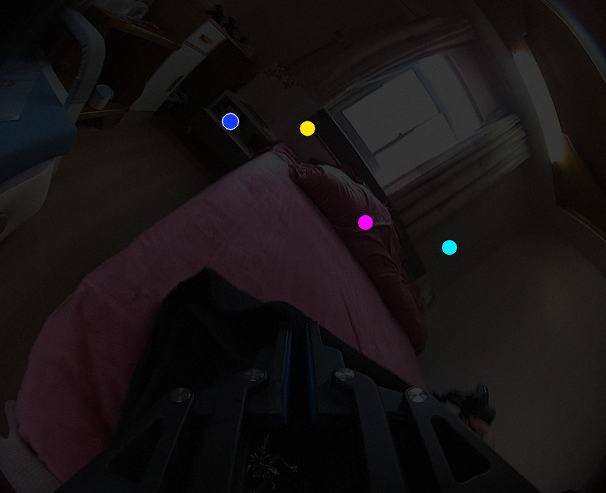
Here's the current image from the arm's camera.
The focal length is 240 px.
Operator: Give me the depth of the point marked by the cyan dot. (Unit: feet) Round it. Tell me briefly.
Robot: 8 ft from the camera.
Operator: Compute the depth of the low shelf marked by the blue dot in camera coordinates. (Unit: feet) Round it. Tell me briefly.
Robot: 5 ft or so.
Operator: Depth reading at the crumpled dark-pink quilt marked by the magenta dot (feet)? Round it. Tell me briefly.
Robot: Roughly 5 ft.
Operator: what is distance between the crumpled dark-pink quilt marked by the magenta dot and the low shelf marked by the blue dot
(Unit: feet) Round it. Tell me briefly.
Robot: Just about 4 ft.
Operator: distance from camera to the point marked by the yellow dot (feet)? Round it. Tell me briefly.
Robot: 6 ft.
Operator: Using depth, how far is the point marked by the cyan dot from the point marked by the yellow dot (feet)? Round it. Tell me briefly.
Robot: roughly 7 ft
